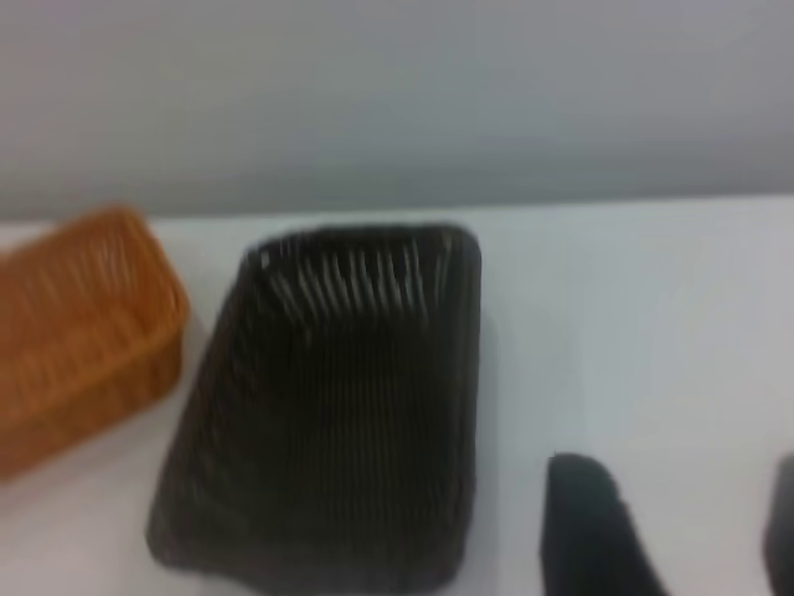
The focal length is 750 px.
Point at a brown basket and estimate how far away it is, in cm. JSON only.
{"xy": [92, 297], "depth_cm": 69.4}
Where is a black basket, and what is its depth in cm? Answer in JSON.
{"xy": [318, 472], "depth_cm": 57.6}
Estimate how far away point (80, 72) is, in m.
0.748
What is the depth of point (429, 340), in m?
0.649
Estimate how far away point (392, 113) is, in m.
0.767
